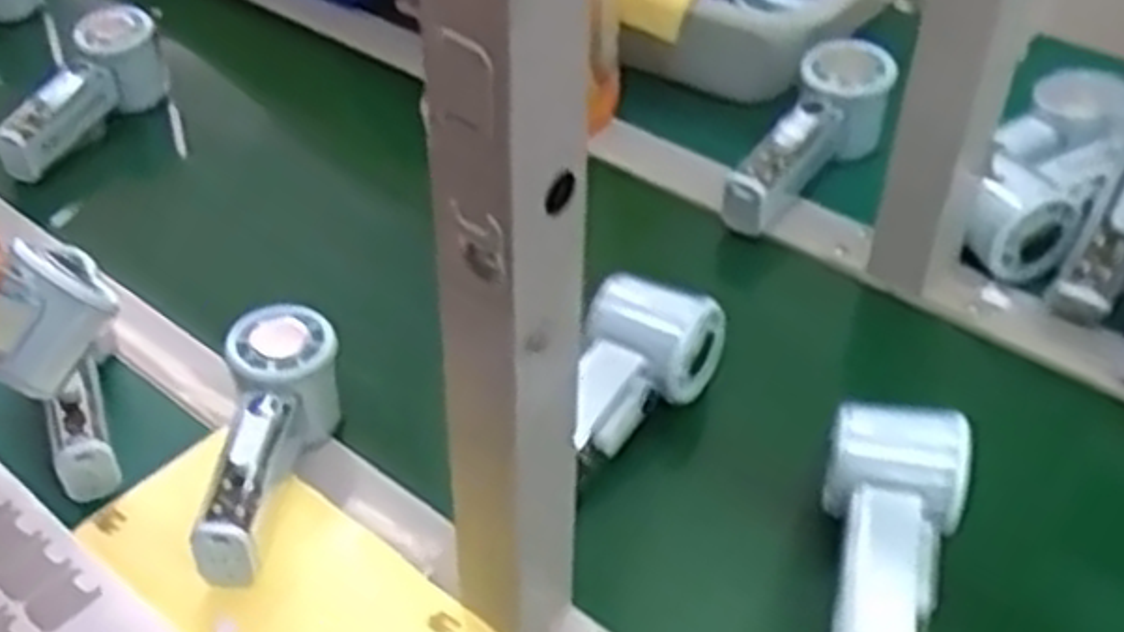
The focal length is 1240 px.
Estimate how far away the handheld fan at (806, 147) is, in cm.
79.5
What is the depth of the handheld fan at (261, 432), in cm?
62.7
